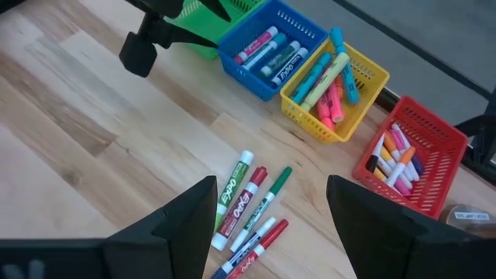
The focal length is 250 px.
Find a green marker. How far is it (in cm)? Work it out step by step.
Location: (280, 182)
Edges: (231, 251), (290, 167)
Apparent size = sqrt((290 - 231)^2 + (251 - 167)^2) = 103 px
True size: about 13.7 cm
Distance = focal length * true size / apparent size = 250 * 13.7 / 103 = 33.3 cm
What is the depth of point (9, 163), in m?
0.320
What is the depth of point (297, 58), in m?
0.421
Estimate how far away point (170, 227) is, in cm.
6.3
